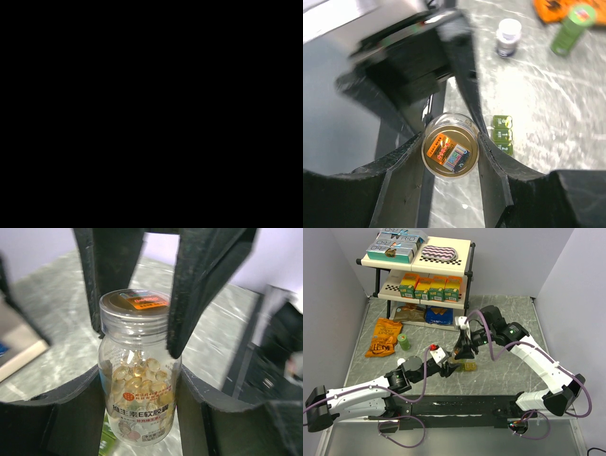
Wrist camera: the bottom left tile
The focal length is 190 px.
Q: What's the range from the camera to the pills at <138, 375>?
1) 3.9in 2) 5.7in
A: 1
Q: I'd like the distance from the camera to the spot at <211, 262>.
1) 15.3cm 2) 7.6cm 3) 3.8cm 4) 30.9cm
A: 2
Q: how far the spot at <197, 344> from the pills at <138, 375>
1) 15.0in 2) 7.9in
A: 1
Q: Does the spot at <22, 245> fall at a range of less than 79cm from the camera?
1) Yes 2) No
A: 1
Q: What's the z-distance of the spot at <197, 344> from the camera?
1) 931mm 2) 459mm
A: 2
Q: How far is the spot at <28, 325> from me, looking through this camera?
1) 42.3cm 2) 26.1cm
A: 1
